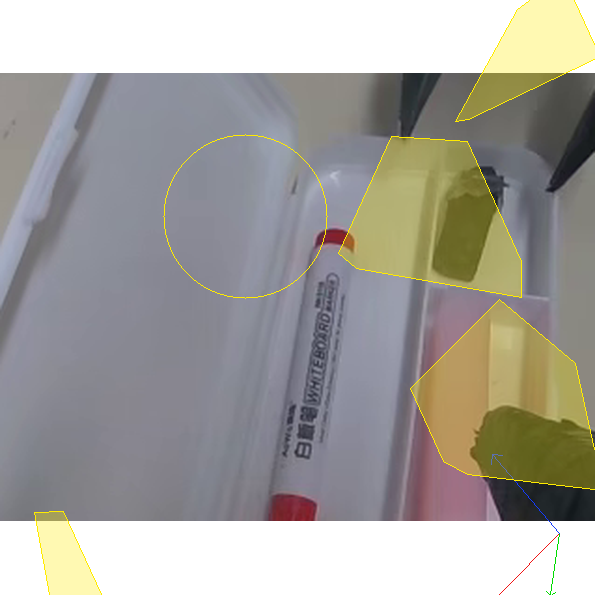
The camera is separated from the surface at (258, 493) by 8 in.
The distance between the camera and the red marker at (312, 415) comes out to 9 in.
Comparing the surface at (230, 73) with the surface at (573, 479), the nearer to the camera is the surface at (573, 479).
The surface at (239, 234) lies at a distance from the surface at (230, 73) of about 2 in.
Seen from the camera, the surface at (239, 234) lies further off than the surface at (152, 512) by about 2 in.
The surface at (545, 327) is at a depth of 10 in.
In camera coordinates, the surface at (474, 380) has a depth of 9 in.
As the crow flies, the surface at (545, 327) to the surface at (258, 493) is 4 in.
